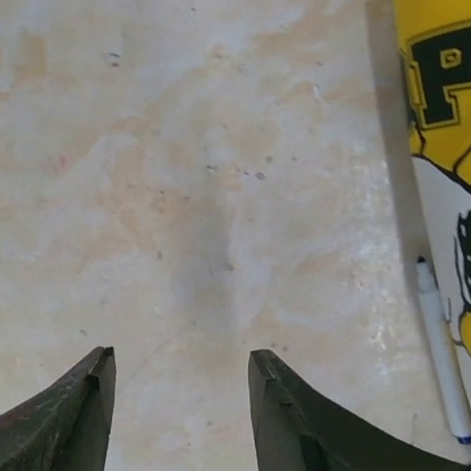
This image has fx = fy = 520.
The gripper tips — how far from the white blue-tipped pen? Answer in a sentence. It measures 13.0 centimeters.
